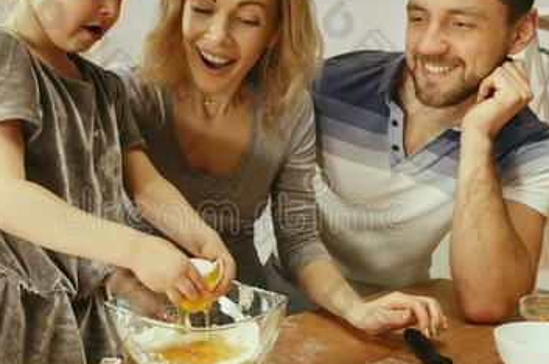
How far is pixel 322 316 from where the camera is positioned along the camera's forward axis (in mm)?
1267

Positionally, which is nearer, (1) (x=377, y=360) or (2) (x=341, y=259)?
(1) (x=377, y=360)

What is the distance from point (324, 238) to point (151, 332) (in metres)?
1.06

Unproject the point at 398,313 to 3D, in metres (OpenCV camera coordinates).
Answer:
(0.20, 0.21, 1.14)

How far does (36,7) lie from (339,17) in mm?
2780

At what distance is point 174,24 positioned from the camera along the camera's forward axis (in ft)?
4.60

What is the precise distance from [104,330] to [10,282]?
0.60ft

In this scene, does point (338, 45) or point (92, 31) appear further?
point (338, 45)

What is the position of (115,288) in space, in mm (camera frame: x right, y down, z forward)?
(-243, 163, 1073)

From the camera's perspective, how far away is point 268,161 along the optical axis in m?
1.55

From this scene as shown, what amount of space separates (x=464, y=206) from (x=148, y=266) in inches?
31.7

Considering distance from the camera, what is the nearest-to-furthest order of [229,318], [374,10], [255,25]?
[229,318] < [255,25] < [374,10]

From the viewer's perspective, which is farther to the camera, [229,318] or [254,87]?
[254,87]

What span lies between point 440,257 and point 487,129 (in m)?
0.86

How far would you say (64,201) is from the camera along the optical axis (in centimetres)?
102

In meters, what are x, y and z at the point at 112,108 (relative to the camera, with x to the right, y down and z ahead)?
(-0.29, -0.13, 1.26)

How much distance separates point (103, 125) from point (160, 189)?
0.17 m

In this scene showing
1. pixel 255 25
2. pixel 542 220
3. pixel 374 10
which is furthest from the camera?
pixel 374 10

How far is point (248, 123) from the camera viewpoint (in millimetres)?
1539

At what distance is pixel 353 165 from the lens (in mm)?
1807

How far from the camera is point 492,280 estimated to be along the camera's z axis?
4.39ft

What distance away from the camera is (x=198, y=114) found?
1.53m

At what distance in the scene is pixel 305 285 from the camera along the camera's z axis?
141 centimetres
